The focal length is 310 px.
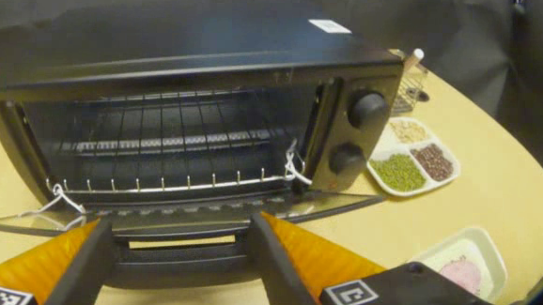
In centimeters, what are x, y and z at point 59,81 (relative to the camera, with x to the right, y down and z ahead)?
(-13.8, -5.0, 15.6)

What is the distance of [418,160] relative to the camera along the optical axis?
417mm

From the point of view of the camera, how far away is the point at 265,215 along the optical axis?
0.527 ft

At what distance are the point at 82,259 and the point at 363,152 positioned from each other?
267 mm

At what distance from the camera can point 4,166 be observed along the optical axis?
0.32 m

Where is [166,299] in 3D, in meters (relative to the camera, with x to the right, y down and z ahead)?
(-0.081, 0.163, 0.243)

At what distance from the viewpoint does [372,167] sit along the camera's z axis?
1.308 ft

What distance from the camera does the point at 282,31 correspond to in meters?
0.26

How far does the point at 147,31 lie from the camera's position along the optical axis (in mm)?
239

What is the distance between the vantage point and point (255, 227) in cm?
15.4

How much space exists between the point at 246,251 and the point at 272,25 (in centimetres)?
23.1

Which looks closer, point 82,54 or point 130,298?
point 82,54

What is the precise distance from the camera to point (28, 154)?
20.2cm

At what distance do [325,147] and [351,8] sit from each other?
45.7cm

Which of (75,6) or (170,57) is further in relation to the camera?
(75,6)

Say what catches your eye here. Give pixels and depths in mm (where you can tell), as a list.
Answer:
- door handle (179, 265): 148 mm
- black electric oven (190, 28): 248 mm
- wire rack (172, 141)

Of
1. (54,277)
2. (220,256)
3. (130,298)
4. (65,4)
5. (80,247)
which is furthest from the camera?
(65,4)

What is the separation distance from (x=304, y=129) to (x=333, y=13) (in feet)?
1.36
